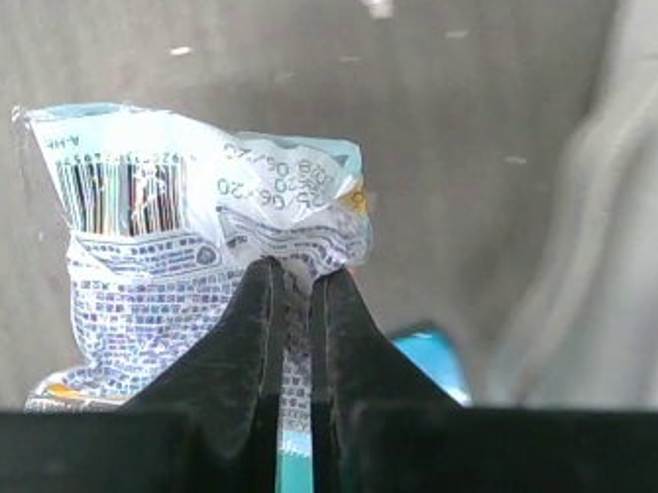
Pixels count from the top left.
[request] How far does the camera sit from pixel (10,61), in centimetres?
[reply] Estimated at 23.7 cm.
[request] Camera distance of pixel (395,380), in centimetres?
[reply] The camera is 9.1 cm from pixel (395,380).
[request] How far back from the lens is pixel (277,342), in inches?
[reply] That's 4.1 in.
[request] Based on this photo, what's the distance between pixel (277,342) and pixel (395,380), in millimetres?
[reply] Roughly 20 mm in a straight line.
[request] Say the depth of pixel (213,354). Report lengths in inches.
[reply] Roughly 3.9 in.
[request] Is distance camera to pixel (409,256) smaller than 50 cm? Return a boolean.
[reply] true
